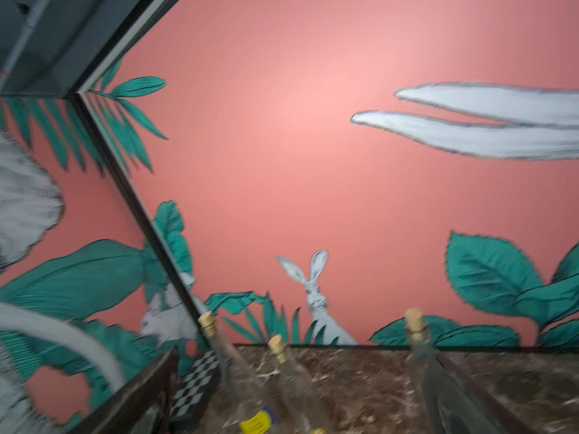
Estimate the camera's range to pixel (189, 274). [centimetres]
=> 92.1
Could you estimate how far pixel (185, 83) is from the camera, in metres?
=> 0.658
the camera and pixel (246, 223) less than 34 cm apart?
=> No
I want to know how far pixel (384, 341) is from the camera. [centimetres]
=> 66.3
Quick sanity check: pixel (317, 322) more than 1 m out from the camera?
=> No
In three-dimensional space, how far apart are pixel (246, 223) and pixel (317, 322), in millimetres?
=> 357
